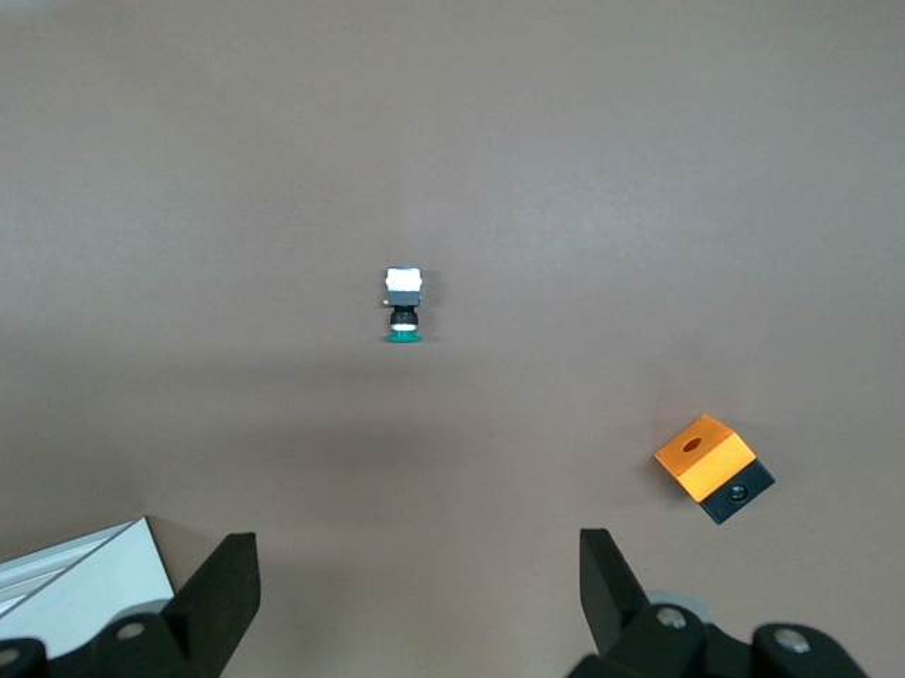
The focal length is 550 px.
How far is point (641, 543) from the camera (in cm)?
62.1
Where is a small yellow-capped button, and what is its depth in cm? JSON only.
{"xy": [709, 452], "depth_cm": 53.2}
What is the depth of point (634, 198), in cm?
57.8
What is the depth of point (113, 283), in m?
0.613
